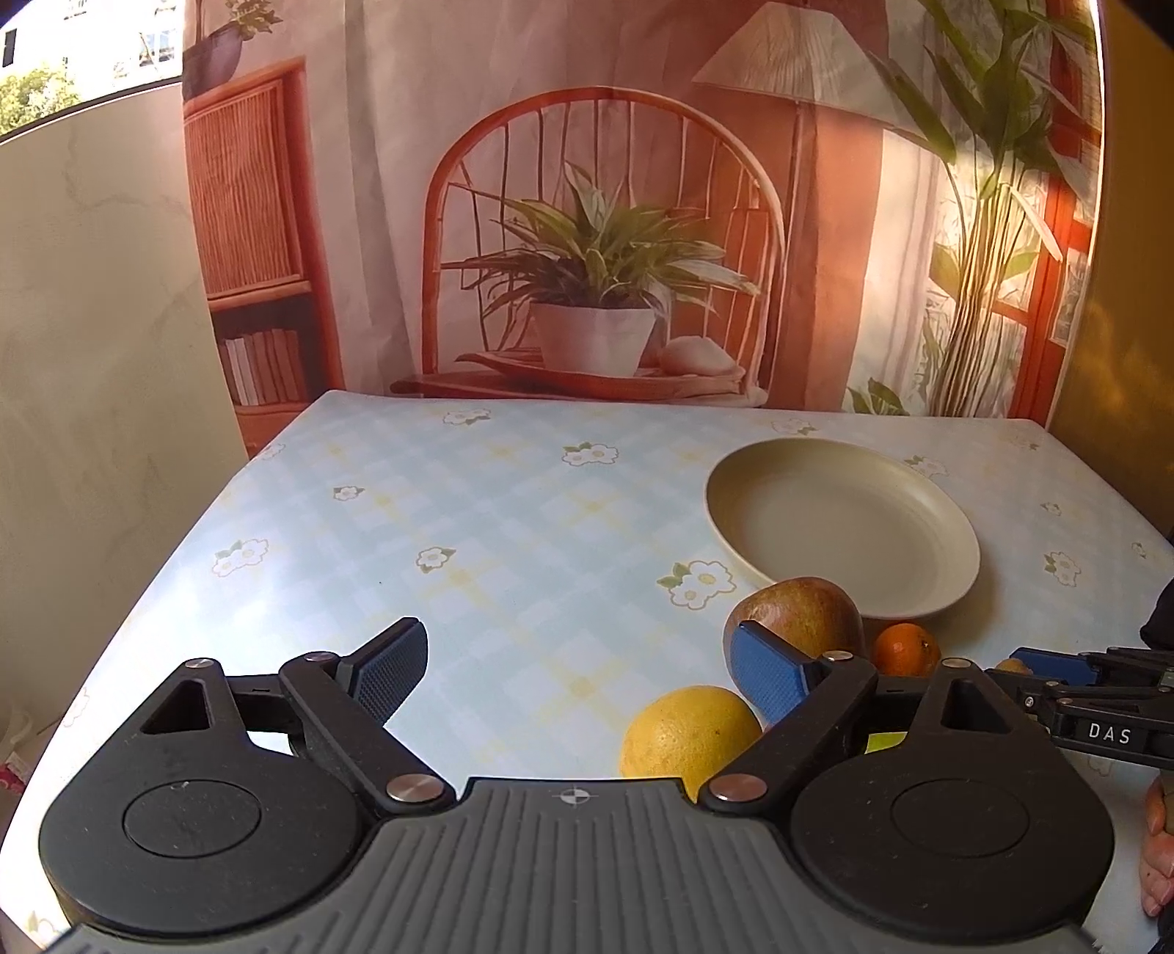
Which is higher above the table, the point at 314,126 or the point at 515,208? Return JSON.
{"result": "point at 314,126"}
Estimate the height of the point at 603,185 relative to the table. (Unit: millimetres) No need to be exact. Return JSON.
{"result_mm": 205}
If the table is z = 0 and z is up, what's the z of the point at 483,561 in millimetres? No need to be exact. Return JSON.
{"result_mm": 0}
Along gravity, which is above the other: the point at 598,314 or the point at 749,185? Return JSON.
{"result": "point at 749,185"}
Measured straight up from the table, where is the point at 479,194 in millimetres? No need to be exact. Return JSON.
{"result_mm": 199}
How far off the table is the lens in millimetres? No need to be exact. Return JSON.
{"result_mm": 224}
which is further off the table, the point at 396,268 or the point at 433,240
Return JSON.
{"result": "point at 433,240"}
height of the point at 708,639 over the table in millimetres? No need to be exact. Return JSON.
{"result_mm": 0}
